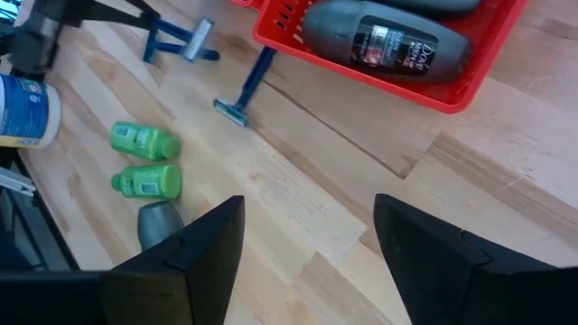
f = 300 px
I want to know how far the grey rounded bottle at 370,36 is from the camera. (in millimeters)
About 188 millimeters.

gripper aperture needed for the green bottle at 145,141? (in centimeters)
3.4 centimeters wide.

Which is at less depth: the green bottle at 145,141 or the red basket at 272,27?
The red basket sits closer.

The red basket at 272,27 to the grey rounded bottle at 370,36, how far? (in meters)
Close to 0.076 meters.

